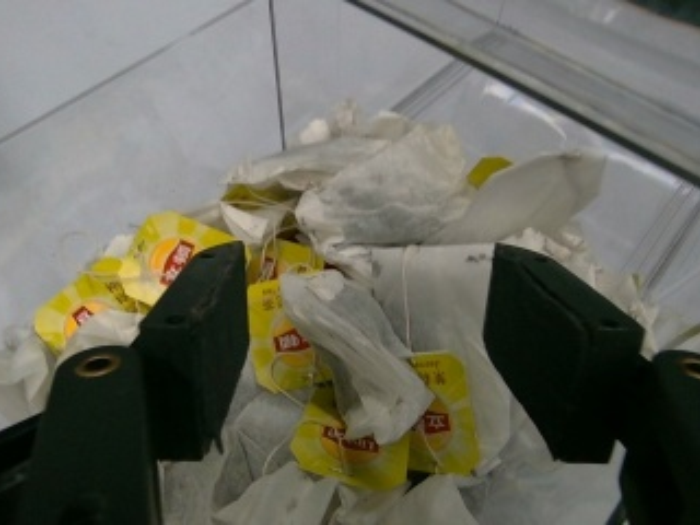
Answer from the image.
yellow tea bag tags (x, y): column 162, row 261
